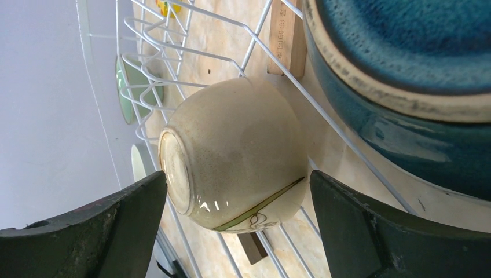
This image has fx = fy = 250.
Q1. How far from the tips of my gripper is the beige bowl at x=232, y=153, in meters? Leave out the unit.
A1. 0.024

